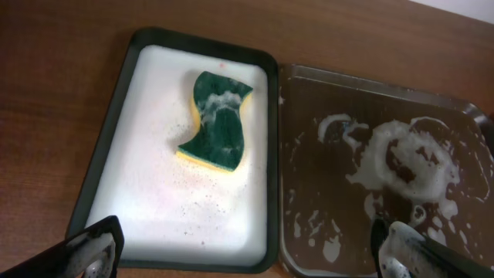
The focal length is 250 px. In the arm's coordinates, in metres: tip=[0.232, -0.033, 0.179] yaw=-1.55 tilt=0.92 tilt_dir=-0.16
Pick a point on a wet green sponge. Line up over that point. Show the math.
Wet green sponge: pixel (213, 149)
Going straight down, the gripper lands at: (204, 246)
Error right in the image: about 0.000 m
Error up in the image: about 0.095 m
Image right, in the arm's axes = (cos(yaw), sin(yaw)) = (cos(-1.55), sin(-1.55)) = (0.021, -1.000)
Image up, in the arm's axes = (-sin(yaw), cos(yaw)) = (1.000, 0.021)
Move = error right * image right + error up * image up = 0.000 * (0.021, -1.000) + 0.095 * (1.000, 0.021) = (0.095, 0.002) m
New position = tip + move = (0.232, -0.033) + (0.095, 0.002) = (0.327, -0.031) m
Distance to move = sqrt(0.095^2 + 0.002^2) = 0.095 m
Lined up before moving (within 0.02 m)? 0.095 >= 0.02, so no
